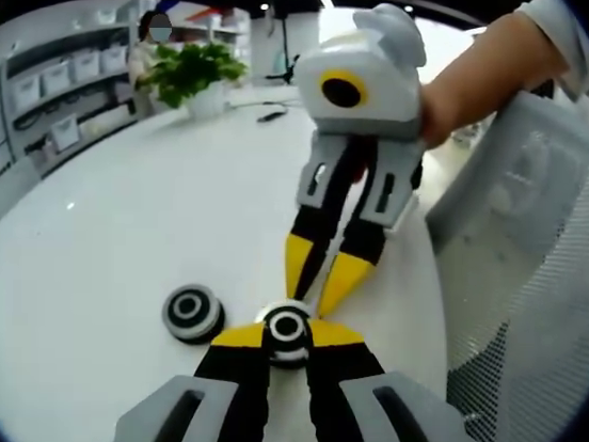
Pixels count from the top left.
i need the depth for pixel [282, 72]
Report lengths in centimeters. Tell me briefly.
Roughly 172.8 cm from the viewpoint.

i need the depth for pixel [240, 114]
Report lengths in centimeters. Tell me briefly.
Roughly 68.0 cm from the viewpoint.

i need the depth for pixel [194, 156]
Report lengths in centimeters. Tell me briefly.
Roughly 39.0 cm from the viewpoint.

i need the depth for pixel [328, 65]
Report lengths in centimeters. Tell me briefly.
Roughly 8.7 cm from the viewpoint.

i need the depth for pixel [108, 176]
Report lengths in centimeters. Tell me briefly.
Roughly 36.7 cm from the viewpoint.

i need the depth for pixel [337, 321]
Report lengths in centimeters. Tell me briefly.
Roughly 14.2 cm from the viewpoint.

Depth of pixel [130, 113] from the viewer (centimeters)? Tell me briefly.
Looks like 183.3 cm.

